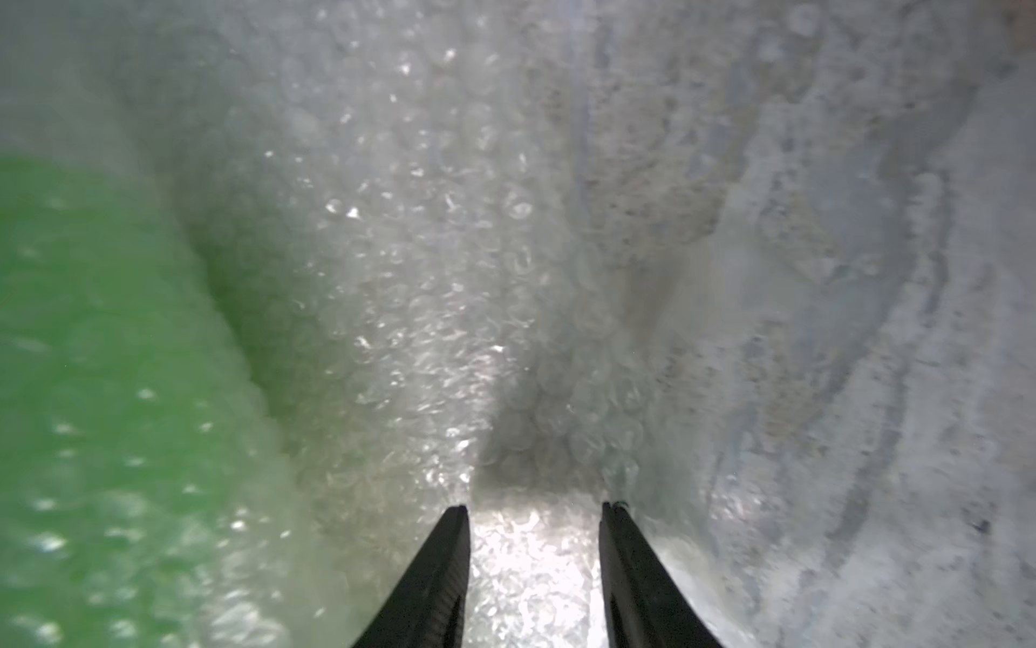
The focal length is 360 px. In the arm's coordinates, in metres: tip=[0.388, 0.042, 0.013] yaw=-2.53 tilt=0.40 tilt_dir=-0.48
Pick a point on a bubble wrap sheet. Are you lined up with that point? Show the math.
Bubble wrap sheet: at (624, 250)
Where the gripper would land: (529, 516)
Gap right in the picture ≈ 0.023 m
Gap up in the picture ≈ 0.067 m
Picture right, in the arm's axes = (cos(yaw), sin(yaw)) = (cos(-2.53), sin(-2.53)) = (-0.819, -0.574)
Picture up, in the arm's axes = (-sin(yaw), cos(yaw)) = (0.574, -0.819)
Move = gap right · picture right + gap up · picture up = 0.023 · (-0.819, -0.574) + 0.067 · (0.574, -0.819) = (0.020, -0.068) m
Goal = tip + move = (0.388, 0.042) + (0.020, -0.068) = (0.408, -0.026) m
Length of the move = √(0.020² + (-0.068)²) = 0.071 m
Lined up (within 0.02 m)? 0.071 ≥ 0.02, so no
